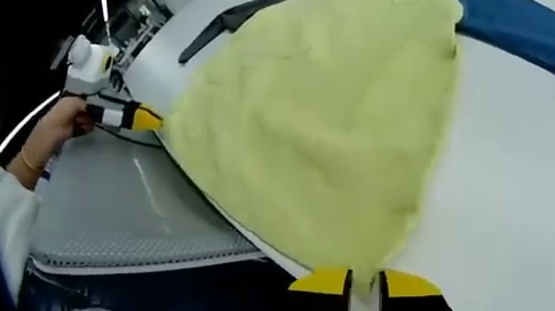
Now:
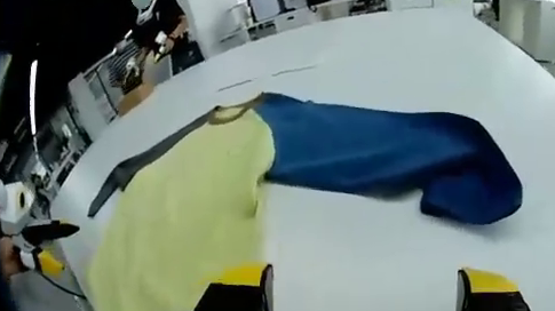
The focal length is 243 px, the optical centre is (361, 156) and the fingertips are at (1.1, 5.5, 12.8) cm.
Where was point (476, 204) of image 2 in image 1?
out of view
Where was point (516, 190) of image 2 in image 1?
out of view
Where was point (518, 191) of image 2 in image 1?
out of view
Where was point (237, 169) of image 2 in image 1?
[411, 15]
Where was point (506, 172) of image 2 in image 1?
out of view
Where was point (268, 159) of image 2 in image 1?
[458, 12]
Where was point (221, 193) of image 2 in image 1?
[392, 34]
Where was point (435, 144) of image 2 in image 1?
out of view
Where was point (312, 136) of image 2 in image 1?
[500, 9]
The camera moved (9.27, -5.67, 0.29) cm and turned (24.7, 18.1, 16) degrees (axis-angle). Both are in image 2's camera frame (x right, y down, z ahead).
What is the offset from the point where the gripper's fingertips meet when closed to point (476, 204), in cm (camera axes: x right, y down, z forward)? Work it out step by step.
Match in image 1: out of view, so can't triangulate
Estimated depth ≈ 16.2 cm
Right of the camera ≈ 8.5 cm
Down from the camera ≈ 3.5 cm
From the fingertips = (right, down, depth) - fingertips = (8.5, 3.5, 16.2) - (1.1, 5.5, 12.8) = (7.4, -2.0, 3.4) cm
Would closing now pinch that exact spot? no
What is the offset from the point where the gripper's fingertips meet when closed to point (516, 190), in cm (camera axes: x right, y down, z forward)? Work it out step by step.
Match in image 1: out of view, so can't triangulate
Estimated depth ≈ 15.3 cm
Right of the camera ≈ 11.6 cm
Down from the camera ≈ 2.6 cm
From the fingertips = (right, down, depth) - fingertips = (11.6, 2.6, 15.3) - (1.1, 5.5, 12.8) = (10.5, -2.9, 2.5) cm
Would closing now pinch that exact spot? no
